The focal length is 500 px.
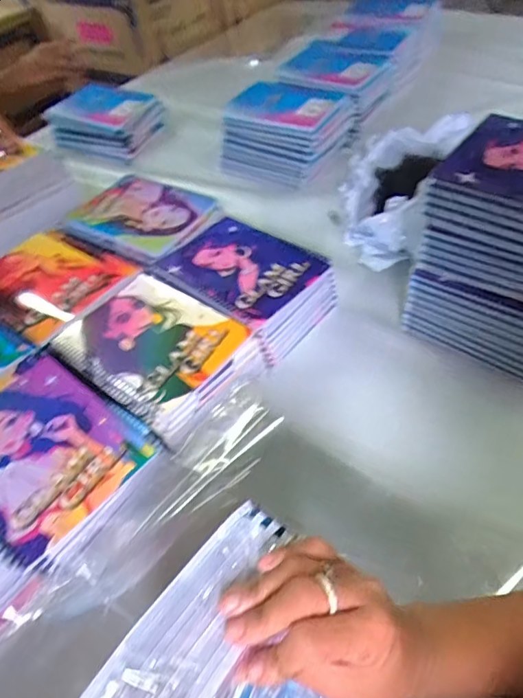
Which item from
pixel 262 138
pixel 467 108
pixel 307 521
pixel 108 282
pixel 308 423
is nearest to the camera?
pixel 307 521

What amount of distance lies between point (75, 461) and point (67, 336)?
0.602ft

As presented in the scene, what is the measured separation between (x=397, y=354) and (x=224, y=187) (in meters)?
0.532

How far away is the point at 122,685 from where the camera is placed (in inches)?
10.08

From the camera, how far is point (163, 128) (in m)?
1.110

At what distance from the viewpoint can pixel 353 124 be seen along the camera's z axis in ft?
3.156

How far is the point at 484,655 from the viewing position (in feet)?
0.930

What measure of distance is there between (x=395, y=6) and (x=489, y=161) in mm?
971

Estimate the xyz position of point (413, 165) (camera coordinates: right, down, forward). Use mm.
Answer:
(238, -288, 778)

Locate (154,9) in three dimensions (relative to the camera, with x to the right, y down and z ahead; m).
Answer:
(-0.283, -0.893, 1.305)

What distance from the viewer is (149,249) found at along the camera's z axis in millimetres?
706

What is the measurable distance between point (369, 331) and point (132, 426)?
1.124 ft

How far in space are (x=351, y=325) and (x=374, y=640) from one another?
48.0cm

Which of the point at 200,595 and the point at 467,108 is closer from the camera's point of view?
the point at 200,595

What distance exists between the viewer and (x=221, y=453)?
568 millimetres

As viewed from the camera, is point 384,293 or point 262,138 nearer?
point 384,293

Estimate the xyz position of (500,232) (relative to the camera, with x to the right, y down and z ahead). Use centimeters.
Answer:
(23.5, -11.4, 48.7)

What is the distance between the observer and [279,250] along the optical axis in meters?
0.666

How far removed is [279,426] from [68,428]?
0.752 ft

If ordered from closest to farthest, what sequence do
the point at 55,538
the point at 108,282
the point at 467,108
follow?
the point at 55,538, the point at 108,282, the point at 467,108

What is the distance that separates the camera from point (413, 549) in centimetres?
47.8

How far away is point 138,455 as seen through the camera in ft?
1.570

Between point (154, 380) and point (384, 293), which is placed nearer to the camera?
point (154, 380)
